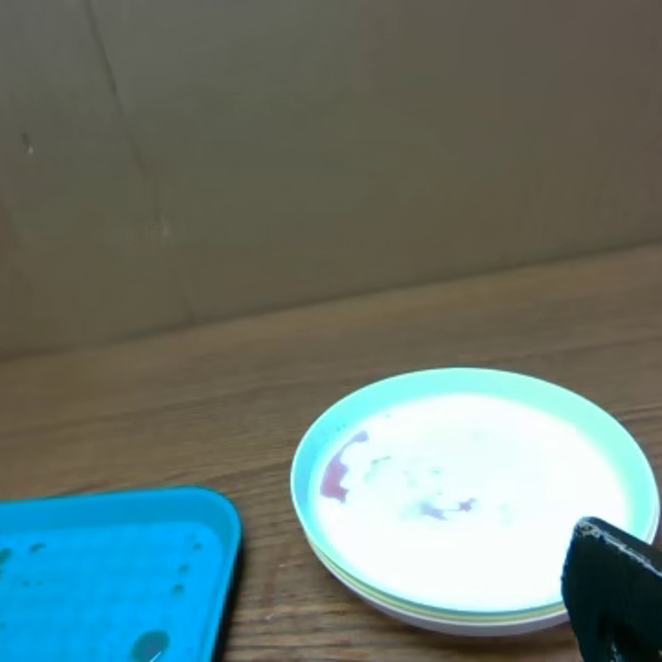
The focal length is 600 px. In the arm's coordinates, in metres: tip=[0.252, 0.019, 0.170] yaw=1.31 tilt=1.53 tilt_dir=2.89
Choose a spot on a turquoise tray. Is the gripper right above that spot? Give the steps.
Turquoise tray: at (116, 559)
Spot straight below the gripper: below the image
Gap right in the image ≈ -0.142 m
Gap up in the image ≈ 0.187 m
Image right, in the arm's axes = (cos(yaw), sin(yaw)) = (cos(1.31), sin(1.31)) = (0.258, 0.966)
Image up, in the arm's axes = (-sin(yaw), cos(yaw)) = (-0.966, 0.258)
Move = gap right × image right + gap up × image up = -0.142 × (0.258, 0.966) + 0.187 × (-0.966, 0.258) = (-0.217, -0.089) m
Target = tip + move = (0.252, 0.019) + (-0.217, -0.089) = (0.035, -0.070) m
Distance to move = √((-0.217)² + (-0.089)²) = 0.235 m
Lined up (within 0.02 m)? 0.235 ≥ 0.02, so no
